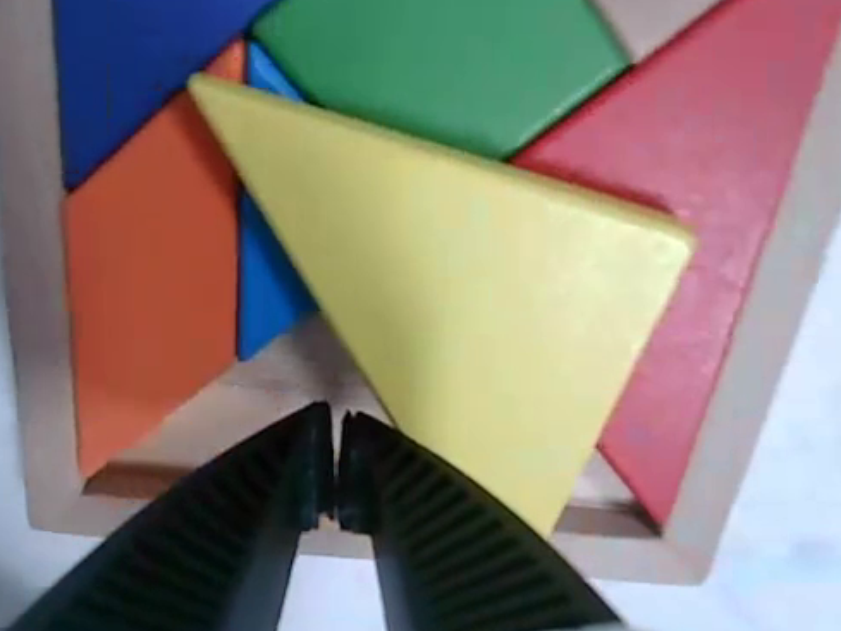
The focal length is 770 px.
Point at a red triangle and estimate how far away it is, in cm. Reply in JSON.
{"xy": [695, 131], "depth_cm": 10.7}
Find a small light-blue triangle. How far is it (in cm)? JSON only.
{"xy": [276, 301], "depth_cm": 11.8}
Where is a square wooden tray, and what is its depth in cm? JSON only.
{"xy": [604, 533], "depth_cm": 13.5}
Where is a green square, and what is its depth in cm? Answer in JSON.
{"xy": [444, 28], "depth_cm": 10.0}
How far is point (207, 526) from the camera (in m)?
0.10
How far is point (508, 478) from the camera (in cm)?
11.9
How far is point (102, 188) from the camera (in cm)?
11.0
